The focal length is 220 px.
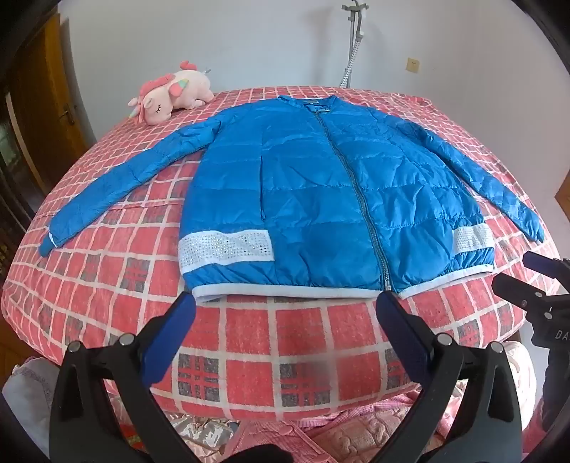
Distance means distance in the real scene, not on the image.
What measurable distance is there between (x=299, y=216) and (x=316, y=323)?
122 mm

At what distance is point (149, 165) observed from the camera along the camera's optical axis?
0.336 metres

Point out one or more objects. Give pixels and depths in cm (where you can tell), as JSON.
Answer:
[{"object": "bright blue quilted puffer jacket", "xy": [321, 199], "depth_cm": 27.1}, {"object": "plain white wall", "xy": [249, 43]}, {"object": "pink plush unicorn toy", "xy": [171, 94], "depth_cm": 52.9}, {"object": "red blanket", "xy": [285, 342], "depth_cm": 19.2}]

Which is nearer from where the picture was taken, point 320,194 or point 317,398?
point 317,398

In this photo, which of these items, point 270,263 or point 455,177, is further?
point 455,177

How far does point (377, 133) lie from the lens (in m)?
0.404

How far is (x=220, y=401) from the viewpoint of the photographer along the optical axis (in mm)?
158

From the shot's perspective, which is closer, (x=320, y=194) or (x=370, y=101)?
(x=320, y=194)

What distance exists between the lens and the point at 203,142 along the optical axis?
0.379 metres

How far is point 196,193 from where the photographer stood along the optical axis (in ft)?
0.924

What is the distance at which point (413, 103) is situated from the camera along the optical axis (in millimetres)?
704

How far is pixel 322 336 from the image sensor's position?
194mm

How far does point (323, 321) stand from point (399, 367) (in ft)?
0.310

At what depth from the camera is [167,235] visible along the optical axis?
273 mm

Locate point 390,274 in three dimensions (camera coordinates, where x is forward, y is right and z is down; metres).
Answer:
(0.214, 0.114, 0.042)

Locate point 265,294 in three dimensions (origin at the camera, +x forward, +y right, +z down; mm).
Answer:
(213, -18, 59)

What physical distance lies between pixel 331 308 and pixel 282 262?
0.069 metres

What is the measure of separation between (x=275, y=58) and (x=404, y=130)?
0.956m
